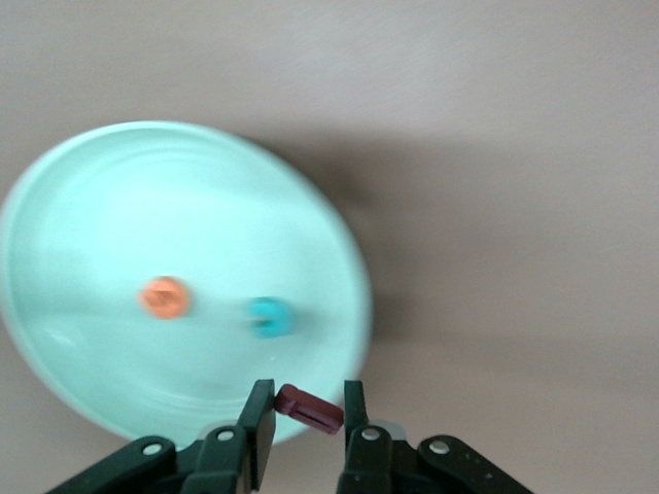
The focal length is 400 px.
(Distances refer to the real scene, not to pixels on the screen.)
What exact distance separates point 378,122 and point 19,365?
282 mm

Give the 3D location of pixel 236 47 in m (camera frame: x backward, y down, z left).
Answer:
(-0.194, -0.100, 0.047)

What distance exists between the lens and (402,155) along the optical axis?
0.678ft

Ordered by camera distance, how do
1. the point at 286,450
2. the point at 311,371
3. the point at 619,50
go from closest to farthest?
the point at 619,50 → the point at 311,371 → the point at 286,450

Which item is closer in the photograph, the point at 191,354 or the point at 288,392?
the point at 288,392

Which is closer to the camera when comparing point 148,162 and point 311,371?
point 148,162

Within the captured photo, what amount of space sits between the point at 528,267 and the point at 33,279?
279 millimetres

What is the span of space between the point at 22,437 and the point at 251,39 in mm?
318

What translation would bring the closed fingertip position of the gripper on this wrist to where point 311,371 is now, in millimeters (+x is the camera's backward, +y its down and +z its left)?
(-73, 9, 2)

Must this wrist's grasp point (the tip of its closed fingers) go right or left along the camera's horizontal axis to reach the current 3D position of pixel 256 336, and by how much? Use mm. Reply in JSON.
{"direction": "left", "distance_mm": 35}

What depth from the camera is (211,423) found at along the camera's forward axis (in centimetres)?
25.4

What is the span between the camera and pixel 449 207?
0.214m

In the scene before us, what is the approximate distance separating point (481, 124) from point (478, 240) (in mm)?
61

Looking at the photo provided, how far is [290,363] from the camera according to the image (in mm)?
243

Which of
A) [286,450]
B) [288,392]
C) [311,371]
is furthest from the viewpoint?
[286,450]

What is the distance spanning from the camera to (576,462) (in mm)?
268

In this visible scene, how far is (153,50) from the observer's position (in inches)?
7.73

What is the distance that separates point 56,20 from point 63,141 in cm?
5.8

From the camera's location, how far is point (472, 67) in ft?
0.626

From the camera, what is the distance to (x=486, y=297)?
23.1 centimetres

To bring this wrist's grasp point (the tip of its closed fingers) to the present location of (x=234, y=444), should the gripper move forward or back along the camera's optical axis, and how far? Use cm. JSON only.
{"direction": "back", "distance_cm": 5.1}

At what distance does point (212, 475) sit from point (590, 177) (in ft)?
0.711

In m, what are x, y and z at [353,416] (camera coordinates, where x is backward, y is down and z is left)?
(-0.130, 0.054, -0.007)

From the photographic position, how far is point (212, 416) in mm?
255

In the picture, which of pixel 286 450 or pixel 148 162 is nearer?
pixel 148 162

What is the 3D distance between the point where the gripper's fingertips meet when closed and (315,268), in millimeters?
77

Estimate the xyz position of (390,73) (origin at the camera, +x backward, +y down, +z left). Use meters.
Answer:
(-0.194, -0.087, -0.028)
